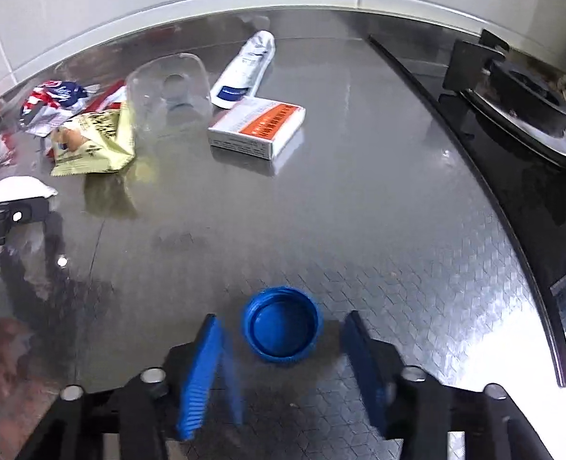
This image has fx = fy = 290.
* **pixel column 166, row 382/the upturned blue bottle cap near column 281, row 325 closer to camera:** pixel column 166, row 382
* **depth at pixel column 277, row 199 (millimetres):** 170
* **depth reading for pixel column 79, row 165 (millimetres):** 159
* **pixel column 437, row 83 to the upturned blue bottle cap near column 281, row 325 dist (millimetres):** 306
